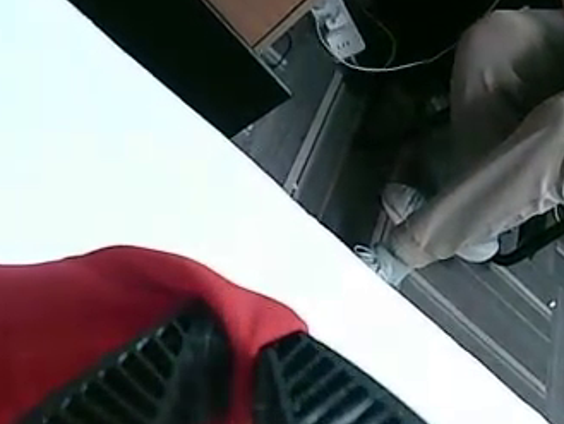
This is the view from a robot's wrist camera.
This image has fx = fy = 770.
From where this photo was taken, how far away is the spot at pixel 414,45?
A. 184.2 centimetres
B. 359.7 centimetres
A

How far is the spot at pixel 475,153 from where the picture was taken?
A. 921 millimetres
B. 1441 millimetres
B

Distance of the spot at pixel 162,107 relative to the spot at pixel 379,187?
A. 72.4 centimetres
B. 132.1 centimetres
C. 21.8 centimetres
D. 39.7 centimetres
B

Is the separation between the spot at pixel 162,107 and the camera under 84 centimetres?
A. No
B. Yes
B

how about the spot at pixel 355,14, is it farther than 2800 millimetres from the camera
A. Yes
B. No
B

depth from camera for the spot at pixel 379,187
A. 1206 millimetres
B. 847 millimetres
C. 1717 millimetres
C

